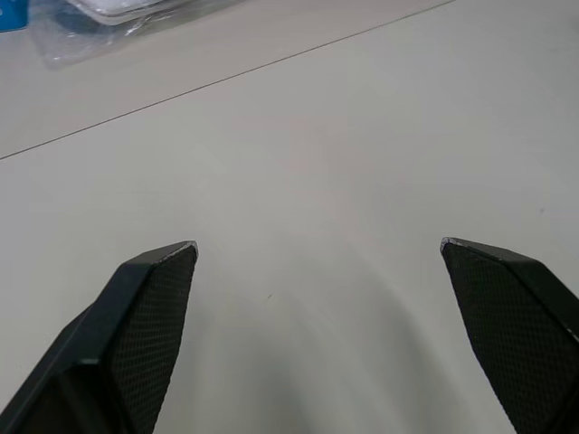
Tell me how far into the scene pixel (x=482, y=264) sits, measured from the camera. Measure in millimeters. around 82 millimeters
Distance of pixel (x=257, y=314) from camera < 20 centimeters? yes
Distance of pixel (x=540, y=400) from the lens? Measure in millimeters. around 64 millimeters
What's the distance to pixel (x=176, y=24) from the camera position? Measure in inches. around 11.9 inches
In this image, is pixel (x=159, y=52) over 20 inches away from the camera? no
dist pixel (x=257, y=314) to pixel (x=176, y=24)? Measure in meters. around 0.276 meters
